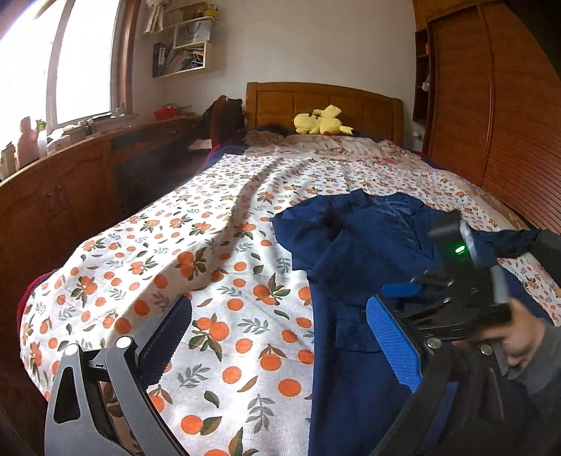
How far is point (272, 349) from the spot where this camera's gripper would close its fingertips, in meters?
0.11

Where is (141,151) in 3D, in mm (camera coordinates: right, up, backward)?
(-825, 506, -1032)

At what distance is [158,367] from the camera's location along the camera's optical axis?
0.214ft

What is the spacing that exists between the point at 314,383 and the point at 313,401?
0.02 m

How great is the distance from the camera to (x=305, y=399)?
6.01 inches

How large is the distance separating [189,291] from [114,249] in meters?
0.22

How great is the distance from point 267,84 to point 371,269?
1.92 metres

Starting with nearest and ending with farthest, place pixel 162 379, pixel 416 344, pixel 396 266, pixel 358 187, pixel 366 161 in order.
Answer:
pixel 416 344 → pixel 162 379 → pixel 396 266 → pixel 358 187 → pixel 366 161

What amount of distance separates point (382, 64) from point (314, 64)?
0.68 m

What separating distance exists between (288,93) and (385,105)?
91.8 cm

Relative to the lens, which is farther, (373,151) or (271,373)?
(373,151)

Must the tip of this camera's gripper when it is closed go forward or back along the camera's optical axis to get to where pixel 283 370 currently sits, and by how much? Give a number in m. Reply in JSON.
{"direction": "forward", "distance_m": 0.051}

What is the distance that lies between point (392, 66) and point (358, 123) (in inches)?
31.77

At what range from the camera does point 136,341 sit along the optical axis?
0.07 meters

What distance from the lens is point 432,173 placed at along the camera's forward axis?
0.92 meters

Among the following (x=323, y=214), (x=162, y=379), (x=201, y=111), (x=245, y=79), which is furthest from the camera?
(x=201, y=111)

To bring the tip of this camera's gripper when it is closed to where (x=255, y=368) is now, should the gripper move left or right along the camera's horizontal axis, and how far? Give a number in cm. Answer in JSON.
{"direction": "left", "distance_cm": 2.3}

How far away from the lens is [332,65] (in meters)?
1.48

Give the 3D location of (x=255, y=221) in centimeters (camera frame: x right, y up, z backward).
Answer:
(-5.1, 3.2, -46.0)

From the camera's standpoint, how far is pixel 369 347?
204mm

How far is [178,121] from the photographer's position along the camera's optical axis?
1.39 meters

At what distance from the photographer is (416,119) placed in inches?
63.86

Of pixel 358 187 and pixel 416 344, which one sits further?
pixel 358 187

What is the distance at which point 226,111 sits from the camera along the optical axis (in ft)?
3.68

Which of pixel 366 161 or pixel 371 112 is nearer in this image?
pixel 366 161

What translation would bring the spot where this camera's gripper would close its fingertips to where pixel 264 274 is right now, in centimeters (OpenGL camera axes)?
(-2.2, -2.5, -20.0)

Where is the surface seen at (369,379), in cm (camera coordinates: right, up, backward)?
(9.1, -14.4, -16.8)
